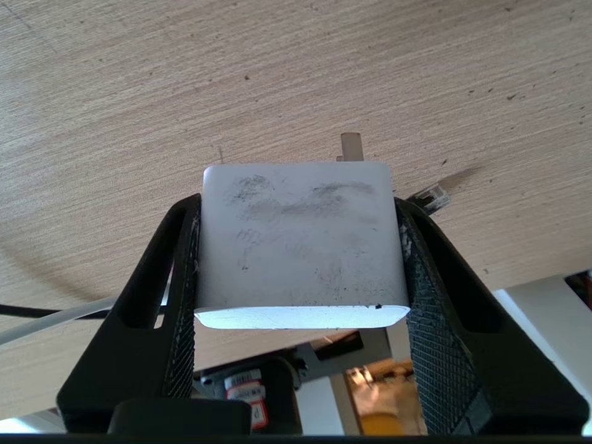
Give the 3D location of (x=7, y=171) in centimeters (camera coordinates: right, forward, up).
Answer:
(-13.7, 17.7, 2.4)

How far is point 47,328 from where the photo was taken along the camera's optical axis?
0.778ft

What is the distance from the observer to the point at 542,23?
0.623ft

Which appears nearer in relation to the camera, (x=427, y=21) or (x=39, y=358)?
(x=427, y=21)

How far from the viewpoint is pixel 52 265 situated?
21.8 cm

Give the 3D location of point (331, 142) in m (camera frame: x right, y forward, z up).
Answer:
(0.018, 0.208, 0.041)

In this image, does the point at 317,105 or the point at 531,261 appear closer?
the point at 317,105

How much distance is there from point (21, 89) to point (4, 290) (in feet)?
0.435

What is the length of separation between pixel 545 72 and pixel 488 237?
4.21 inches

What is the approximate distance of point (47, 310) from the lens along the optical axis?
0.770 feet

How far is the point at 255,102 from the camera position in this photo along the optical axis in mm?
186

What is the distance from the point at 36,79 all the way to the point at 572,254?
349mm

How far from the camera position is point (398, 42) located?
0.183 metres

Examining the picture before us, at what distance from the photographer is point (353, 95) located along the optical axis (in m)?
0.195

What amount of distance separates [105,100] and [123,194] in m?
0.050

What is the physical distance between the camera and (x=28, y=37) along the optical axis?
0.480ft

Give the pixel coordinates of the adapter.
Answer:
(298, 246)
